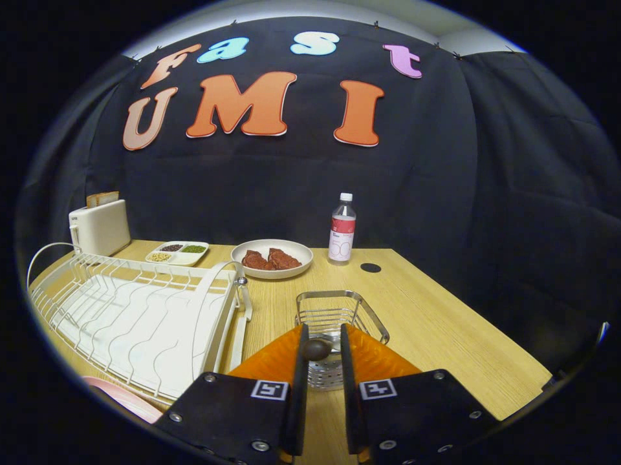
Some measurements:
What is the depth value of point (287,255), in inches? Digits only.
18.6
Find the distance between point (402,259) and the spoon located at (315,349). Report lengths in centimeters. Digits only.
48.5
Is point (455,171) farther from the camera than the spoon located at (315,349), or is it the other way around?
point (455,171)
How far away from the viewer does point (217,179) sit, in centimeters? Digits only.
56.7
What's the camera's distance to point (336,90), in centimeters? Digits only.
52.2
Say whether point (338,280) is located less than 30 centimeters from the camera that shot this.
no
